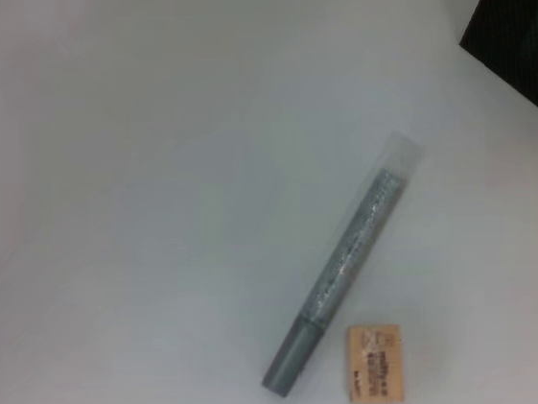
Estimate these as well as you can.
Q1. How wide is the eraser, so I know how far to open the claw (mm)?
A1. about 22 mm

Q2. Measure the straight-line distance from the eraser at x=376, y=366 to the glue stick at x=343, y=261. In mm, please.
A2. about 50 mm

